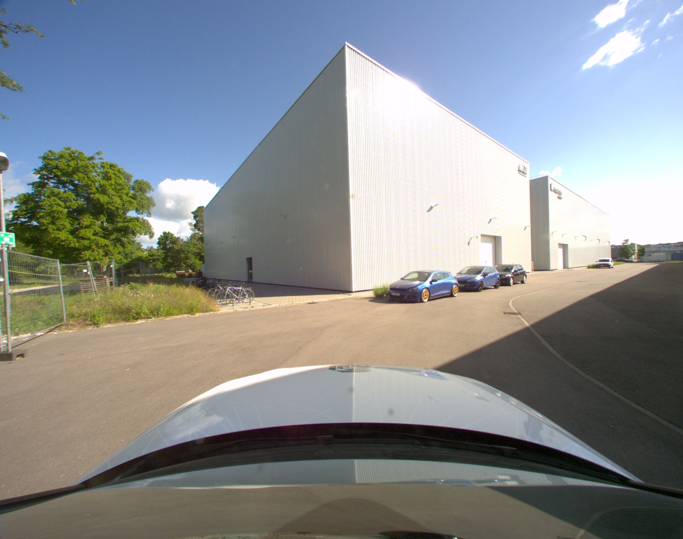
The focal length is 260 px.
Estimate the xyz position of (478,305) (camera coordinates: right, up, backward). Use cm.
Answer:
(522, -147, -1012)

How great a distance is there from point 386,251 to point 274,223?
1209 cm

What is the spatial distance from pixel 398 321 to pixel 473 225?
20.2 meters

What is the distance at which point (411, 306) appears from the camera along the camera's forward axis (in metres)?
10.1

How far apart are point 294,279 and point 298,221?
183 inches

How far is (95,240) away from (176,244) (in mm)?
49193

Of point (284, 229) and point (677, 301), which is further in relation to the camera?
point (284, 229)

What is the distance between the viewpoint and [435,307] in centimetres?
988

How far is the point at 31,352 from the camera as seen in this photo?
4858 millimetres

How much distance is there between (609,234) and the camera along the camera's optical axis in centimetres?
7311

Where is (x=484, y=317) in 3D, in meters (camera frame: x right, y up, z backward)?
(4.31, -1.52, -8.00)

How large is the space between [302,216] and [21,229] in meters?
40.2

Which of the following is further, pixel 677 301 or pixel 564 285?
pixel 564 285

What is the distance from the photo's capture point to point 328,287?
16.9 m

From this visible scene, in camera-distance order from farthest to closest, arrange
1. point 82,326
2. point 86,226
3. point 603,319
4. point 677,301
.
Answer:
point 86,226 → point 677,301 → point 82,326 → point 603,319

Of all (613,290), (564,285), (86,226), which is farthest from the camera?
(86,226)

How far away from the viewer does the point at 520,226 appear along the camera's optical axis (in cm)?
3103

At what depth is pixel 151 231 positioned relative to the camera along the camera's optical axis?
5551 cm

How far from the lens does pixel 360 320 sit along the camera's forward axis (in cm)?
741

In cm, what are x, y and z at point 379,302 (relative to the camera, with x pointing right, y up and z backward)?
(146, -152, -1145)

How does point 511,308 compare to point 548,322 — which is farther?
point 511,308

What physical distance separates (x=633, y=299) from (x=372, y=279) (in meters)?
11.0

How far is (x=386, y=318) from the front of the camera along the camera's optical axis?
7.78 m
